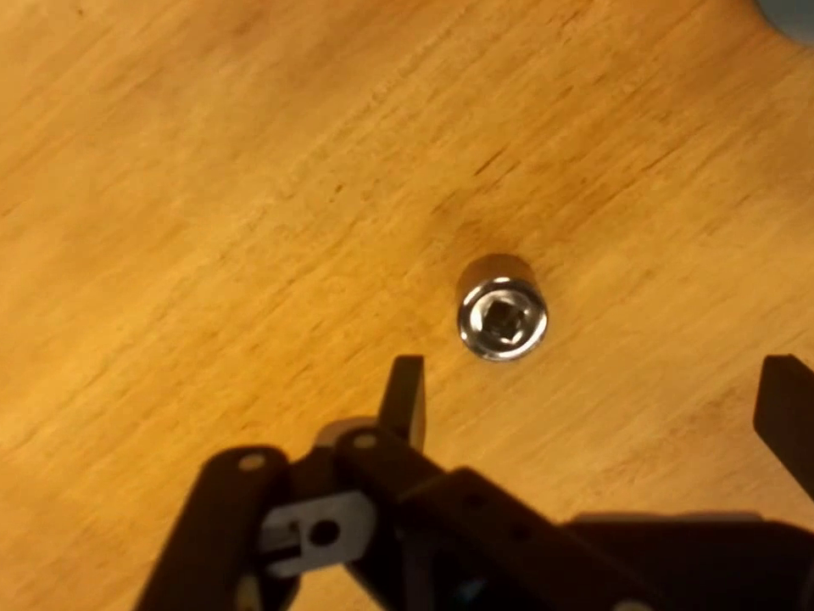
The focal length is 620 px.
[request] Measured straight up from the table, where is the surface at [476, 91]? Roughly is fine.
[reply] 0 centimeters
